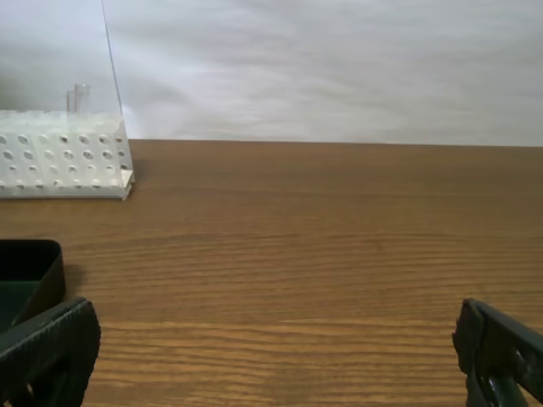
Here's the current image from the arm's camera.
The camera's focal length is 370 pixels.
left or right to line up w/ the rack located at (41, 153)?
left
how far ahead of the gripper tips is the rack located at (41, 153) along its axis
[mm] Just the number.
329
